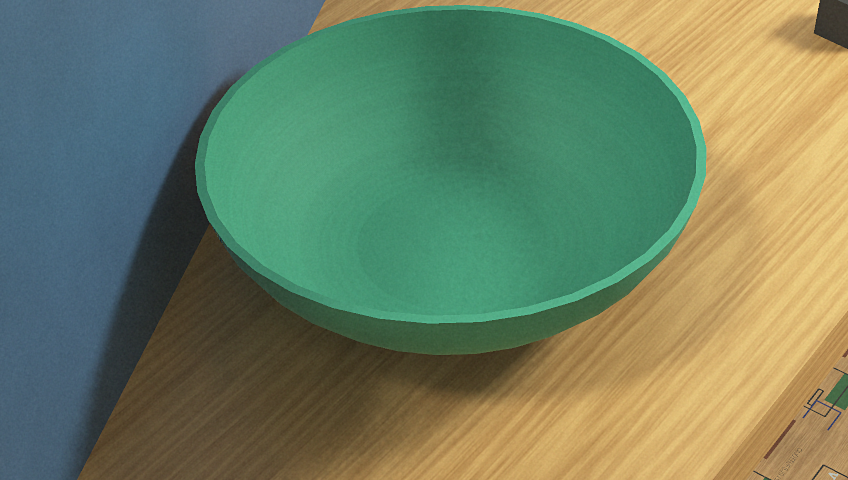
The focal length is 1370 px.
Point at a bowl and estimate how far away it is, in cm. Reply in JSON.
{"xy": [451, 176], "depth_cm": 48.1}
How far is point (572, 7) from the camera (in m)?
0.567
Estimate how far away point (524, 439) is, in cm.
39.7
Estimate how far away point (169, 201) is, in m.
0.434
